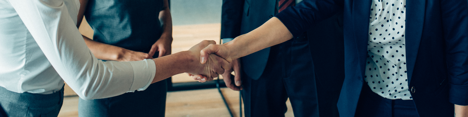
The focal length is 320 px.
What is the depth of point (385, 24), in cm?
113.4
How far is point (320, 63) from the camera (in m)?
1.519
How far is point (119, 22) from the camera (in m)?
1.363
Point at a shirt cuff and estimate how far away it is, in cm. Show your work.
Location: (142, 74)
Endpoints: (134, 91), (148, 59)
Size in the image = sqrt((148 - 134)^2 + (91 - 59)^2) = 35 px
Actual size: about 12.0 cm
Distance = focal length * actual size / size in the image = 320 * 12.0 / 35 = 109.7 cm
